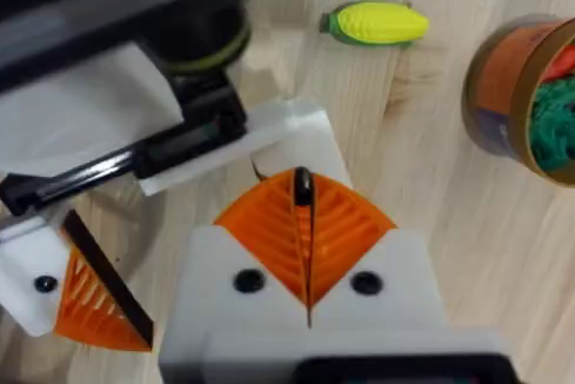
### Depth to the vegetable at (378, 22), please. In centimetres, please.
34.2 centimetres

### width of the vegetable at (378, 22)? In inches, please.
1.4 inches

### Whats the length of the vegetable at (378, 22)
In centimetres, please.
8.9 centimetres

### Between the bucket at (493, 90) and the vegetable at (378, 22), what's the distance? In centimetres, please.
11.6 centimetres

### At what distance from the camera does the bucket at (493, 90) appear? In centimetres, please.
36.5 centimetres

